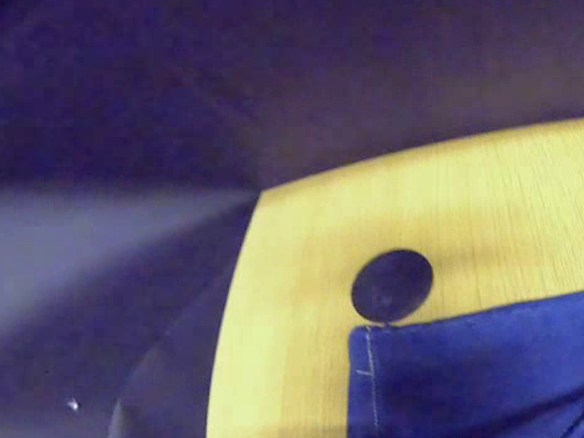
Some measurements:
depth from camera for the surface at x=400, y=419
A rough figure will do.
193 millimeters.
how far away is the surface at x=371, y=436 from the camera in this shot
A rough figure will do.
195 millimeters.
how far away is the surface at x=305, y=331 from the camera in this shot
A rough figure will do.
280 millimeters.
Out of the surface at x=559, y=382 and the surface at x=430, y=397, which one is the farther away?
The surface at x=430, y=397.
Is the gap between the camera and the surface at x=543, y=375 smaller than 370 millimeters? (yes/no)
Yes.
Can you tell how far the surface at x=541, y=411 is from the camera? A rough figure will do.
146 millimeters.
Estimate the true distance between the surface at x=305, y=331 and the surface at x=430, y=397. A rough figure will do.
112 millimeters.
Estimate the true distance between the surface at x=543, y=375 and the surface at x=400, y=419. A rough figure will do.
87 millimeters.
